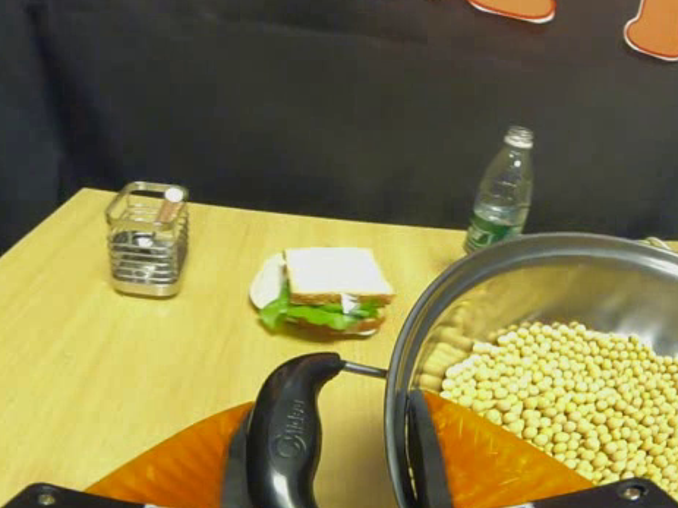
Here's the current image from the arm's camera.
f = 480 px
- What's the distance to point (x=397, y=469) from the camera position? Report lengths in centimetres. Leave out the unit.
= 11.3
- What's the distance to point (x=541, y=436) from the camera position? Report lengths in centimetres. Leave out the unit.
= 17.6
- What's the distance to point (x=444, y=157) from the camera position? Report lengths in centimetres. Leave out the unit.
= 71.1
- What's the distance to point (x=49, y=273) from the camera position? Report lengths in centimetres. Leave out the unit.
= 45.3
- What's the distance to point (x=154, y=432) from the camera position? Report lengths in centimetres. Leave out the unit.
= 31.8
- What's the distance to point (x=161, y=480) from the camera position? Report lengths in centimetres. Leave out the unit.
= 9.2
